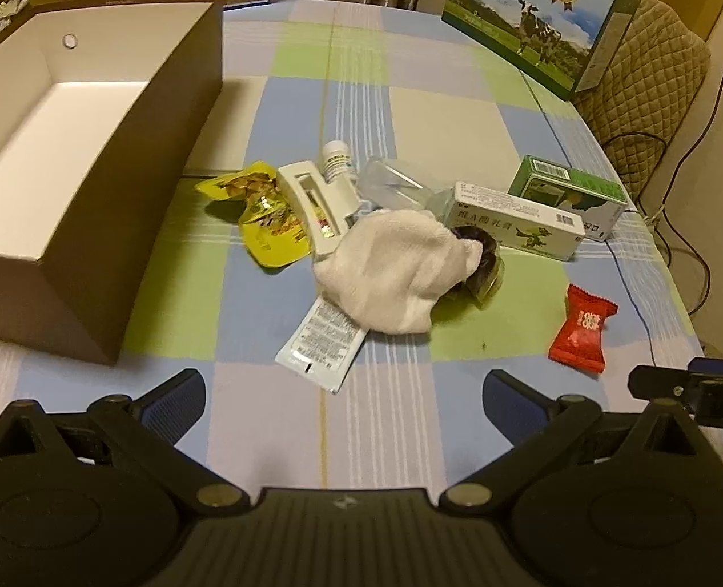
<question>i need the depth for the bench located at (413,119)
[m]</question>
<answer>0.438</answer>
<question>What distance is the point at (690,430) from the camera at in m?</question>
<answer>0.068</answer>
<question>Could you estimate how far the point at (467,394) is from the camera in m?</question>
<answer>0.278</answer>
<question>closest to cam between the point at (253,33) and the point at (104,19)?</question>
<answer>point at (104,19)</answer>
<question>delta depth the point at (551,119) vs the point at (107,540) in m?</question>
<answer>0.457</answer>
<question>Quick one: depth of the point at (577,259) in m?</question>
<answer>0.368</answer>
